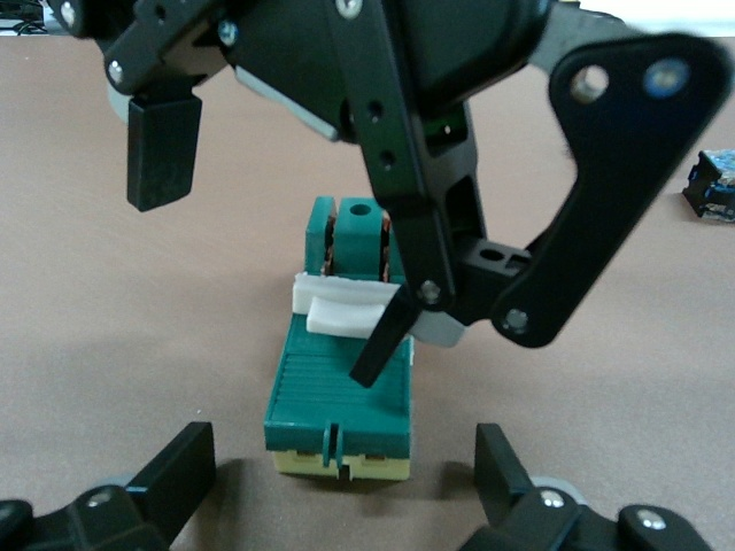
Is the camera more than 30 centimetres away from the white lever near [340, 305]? no
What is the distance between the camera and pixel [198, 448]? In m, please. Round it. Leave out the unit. 0.14
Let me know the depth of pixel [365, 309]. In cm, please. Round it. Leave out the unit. 14
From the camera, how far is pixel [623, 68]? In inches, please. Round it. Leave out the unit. 3
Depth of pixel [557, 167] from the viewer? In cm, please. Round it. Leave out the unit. 32
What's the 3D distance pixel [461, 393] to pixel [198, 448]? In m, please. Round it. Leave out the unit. 0.10
